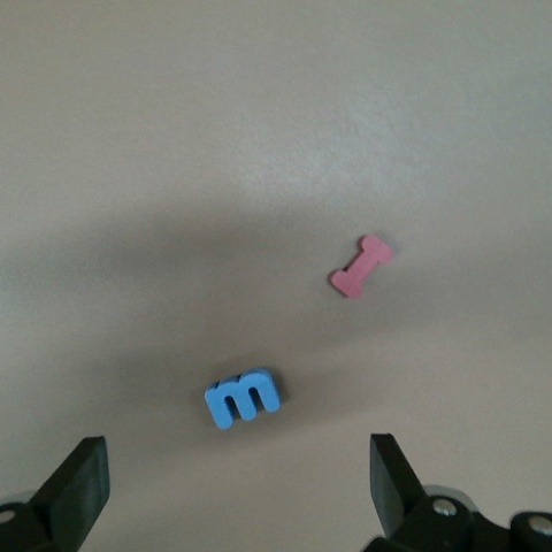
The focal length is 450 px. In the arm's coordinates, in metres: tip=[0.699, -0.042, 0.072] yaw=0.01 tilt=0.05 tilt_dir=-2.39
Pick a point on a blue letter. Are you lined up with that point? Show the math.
Blue letter: at (235, 388)
Where the gripper would land: (252, 371)
Error right in the image ~ -0.009 m
Error up in the image ~ -0.009 m
Image right, in the arm's axes = (cos(yaw), sin(yaw)) = (cos(0.01), sin(0.01)) = (1.000, 0.010)
Image up, in the arm's axes = (-sin(yaw), cos(yaw)) = (-0.010, 1.000)
Move = error right * image right + error up * image up = -0.009 * (1.000, 0.010) + (-0.009) * (-0.010, 1.000) = (-0.009, -0.009) m
New position = tip + move = (0.699, -0.042) + (-0.009, -0.009) = (0.690, -0.051) m
Distance to move = sqrt((-0.009)**2 + (-0.009)**2) = 0.013 m
Lined up (within 0.02 m)? 0.013 < 0.02, so yes
